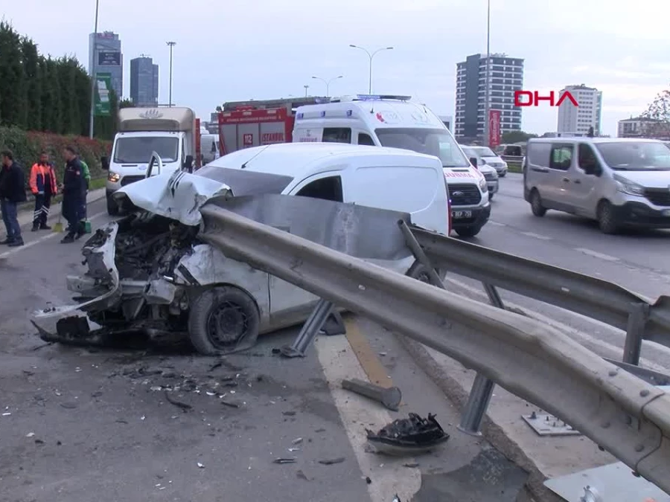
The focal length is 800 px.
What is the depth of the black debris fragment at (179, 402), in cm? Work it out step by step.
Opposite edges: (164, 391), (191, 409)
Real size ≈ 23.4 cm
Size in the image = √((191 − 164)² + (409 − 391)²) = 32 px
Distance = focal length × real size ÷ size in the image = 800 × 23.4 ÷ 32 = 585.0 cm
